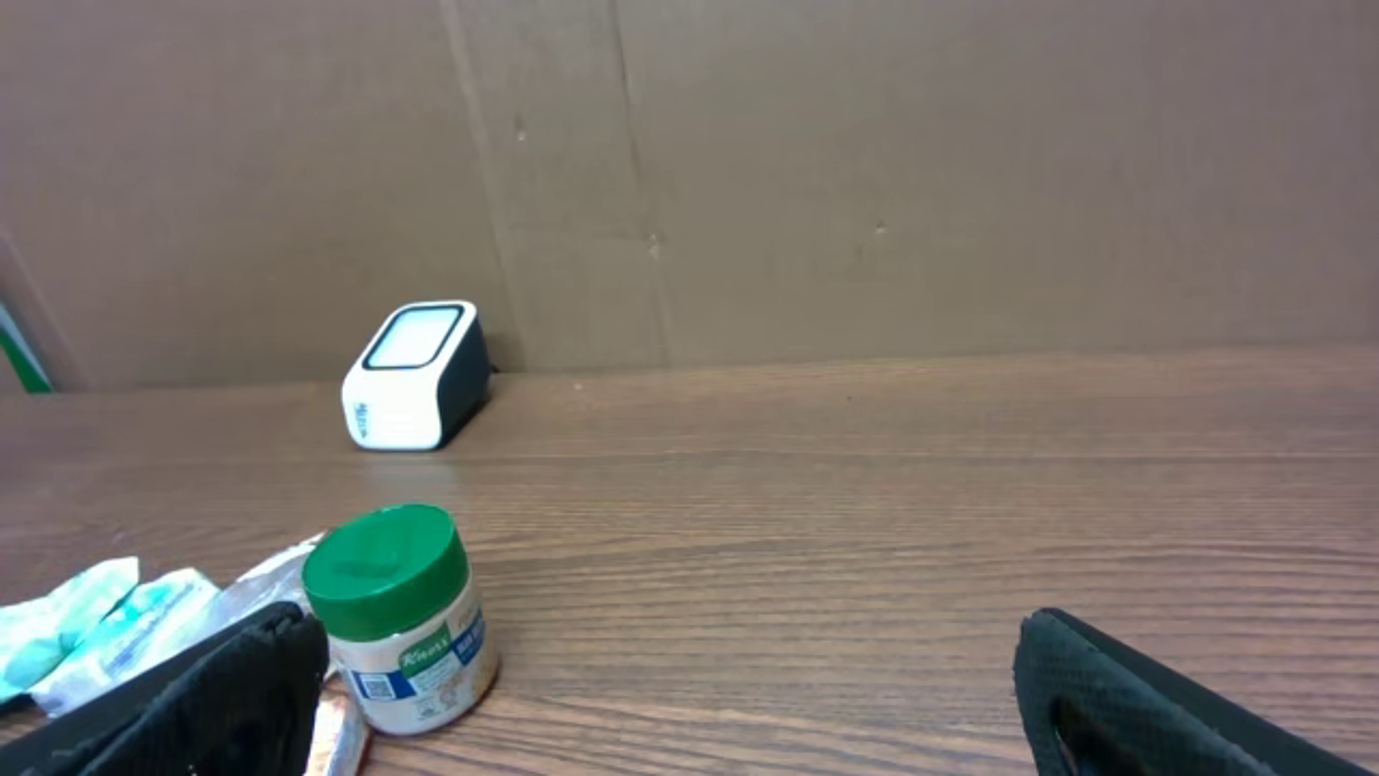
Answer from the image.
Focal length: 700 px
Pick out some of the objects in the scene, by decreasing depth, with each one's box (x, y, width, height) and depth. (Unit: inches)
- white and black device: [340, 300, 151, 151]; 21.8 in
- crumpled plastic bag: [198, 535, 125, 103]; 13.9 in
- jar with green lid: [302, 504, 196, 231]; 11.1 in

